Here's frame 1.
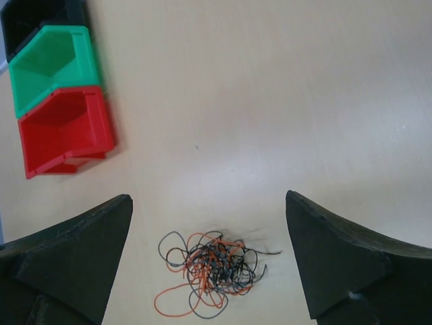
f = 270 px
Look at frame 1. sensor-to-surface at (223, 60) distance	381 mm
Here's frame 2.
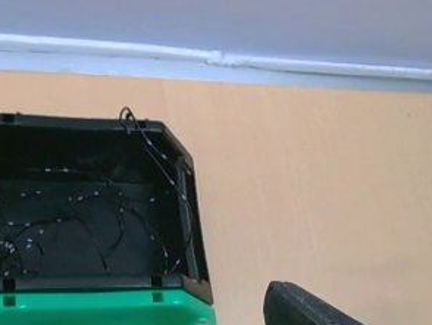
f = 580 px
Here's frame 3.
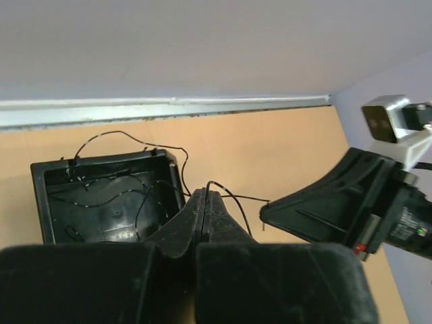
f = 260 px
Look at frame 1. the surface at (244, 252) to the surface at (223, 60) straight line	269 mm
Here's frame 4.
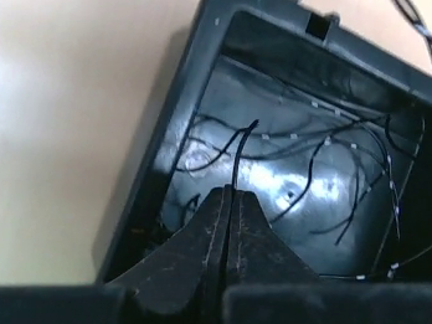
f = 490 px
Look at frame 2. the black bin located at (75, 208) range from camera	430 mm
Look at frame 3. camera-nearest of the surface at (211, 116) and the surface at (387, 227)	the surface at (387, 227)
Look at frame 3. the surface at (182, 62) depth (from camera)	351 mm
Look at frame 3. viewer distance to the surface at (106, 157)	283 mm
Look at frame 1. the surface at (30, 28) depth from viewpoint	566 mm
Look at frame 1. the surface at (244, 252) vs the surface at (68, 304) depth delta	273 mm
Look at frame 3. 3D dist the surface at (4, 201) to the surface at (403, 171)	398 mm
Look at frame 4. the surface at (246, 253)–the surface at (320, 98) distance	148 mm
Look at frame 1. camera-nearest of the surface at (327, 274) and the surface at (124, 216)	the surface at (327, 274)
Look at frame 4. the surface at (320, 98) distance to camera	227 mm
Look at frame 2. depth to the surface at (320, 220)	516 mm
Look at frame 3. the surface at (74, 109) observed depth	363 mm
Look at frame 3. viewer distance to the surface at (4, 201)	284 mm
